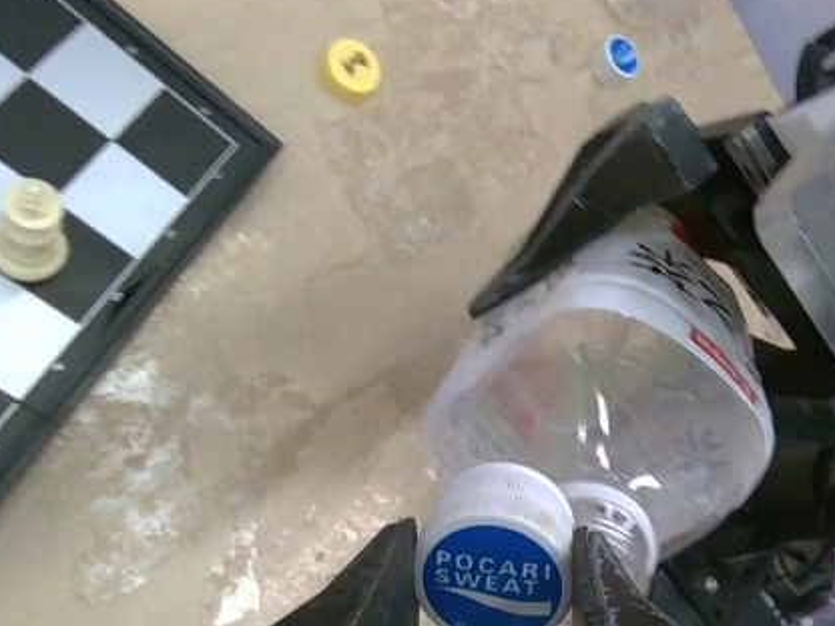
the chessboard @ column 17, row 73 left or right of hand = left
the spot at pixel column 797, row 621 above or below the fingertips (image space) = below
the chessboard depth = 30cm
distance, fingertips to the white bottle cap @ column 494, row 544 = 2cm
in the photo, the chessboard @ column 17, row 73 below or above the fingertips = above
